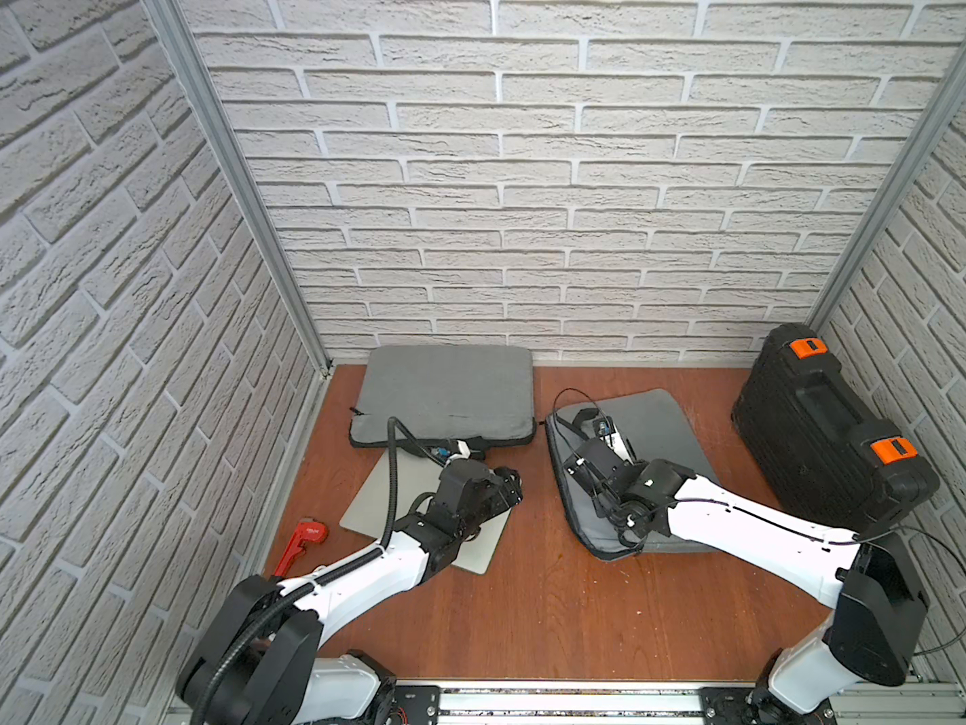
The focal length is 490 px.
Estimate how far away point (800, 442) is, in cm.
86.7
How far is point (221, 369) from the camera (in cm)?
86.3
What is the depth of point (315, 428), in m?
1.120
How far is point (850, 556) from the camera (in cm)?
45.5
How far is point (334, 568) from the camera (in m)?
0.507
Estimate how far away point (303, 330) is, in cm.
115.1
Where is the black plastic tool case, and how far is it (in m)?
(819, 450), 0.848 m
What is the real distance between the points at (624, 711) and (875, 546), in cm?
49.5
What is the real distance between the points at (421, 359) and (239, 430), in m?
0.437
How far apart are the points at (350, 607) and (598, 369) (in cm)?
86.9
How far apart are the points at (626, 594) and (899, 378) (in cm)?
64.0
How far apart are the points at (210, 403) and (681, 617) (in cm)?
88.9
